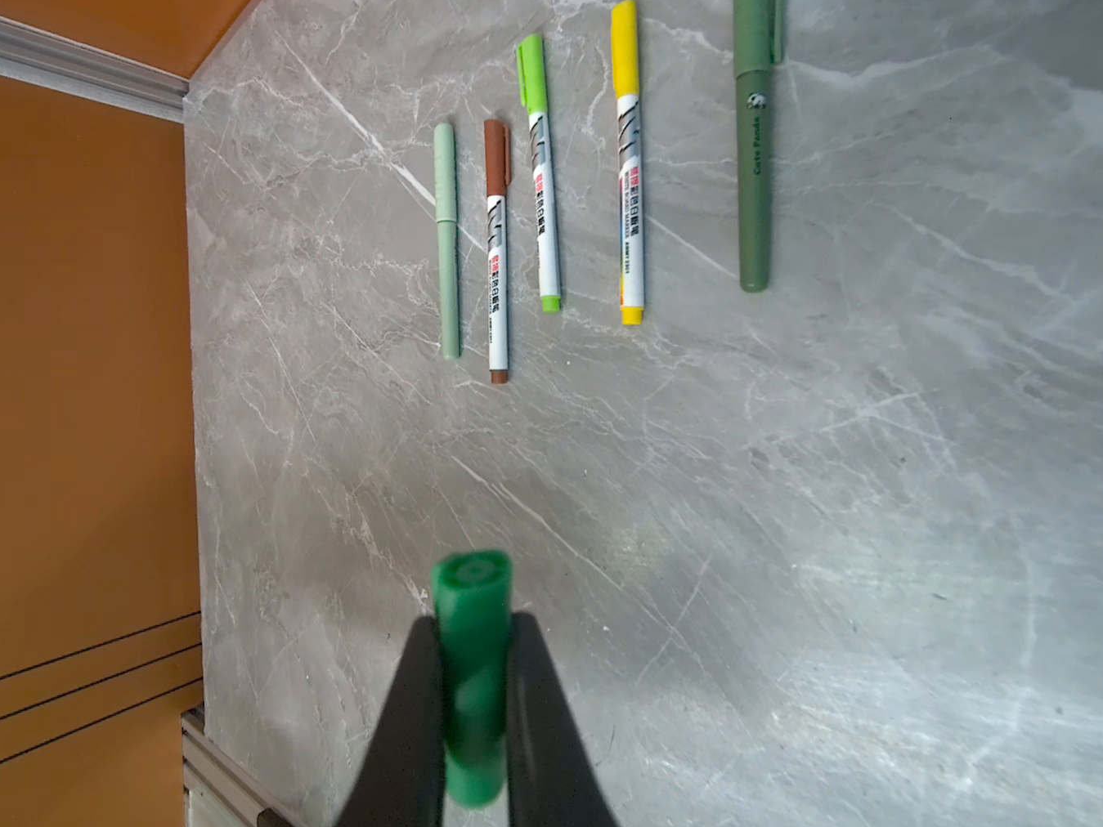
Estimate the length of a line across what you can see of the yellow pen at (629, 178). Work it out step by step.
Actual size ≈ 14.3 cm
Endpoints: (623, 1), (634, 324)
Size in pixels = √((634 - 623)² + (324 - 1)²) = 323 px
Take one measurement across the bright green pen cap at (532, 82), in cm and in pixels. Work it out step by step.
Actual size ≈ 3.9 cm
Endpoints: (528, 36), (535, 112)
Size in pixels = √((535 - 528)² + (112 - 36)²) = 76 px
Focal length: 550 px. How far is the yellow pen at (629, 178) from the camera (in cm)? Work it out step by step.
Depth = focal length × actual size / size in pixels = 550 × 14.3 / 323 = 24.3 cm
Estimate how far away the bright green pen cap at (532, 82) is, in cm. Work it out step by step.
Depth = focal length × actual size / size in pixels = 550 × 3.9 / 76 = 28.2 cm
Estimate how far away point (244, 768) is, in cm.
54.1
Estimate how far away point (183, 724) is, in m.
0.649
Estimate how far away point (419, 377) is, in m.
0.372
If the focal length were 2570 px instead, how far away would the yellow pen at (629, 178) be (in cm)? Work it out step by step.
Depth = focal length × actual size / size in pixels = 2570 × 14.3 / 323 = 113.8 cm
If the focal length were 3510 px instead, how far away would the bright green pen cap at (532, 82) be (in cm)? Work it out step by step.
Depth = focal length × actual size / size in pixels = 3510 × 3.9 / 76 = 180.1 cm
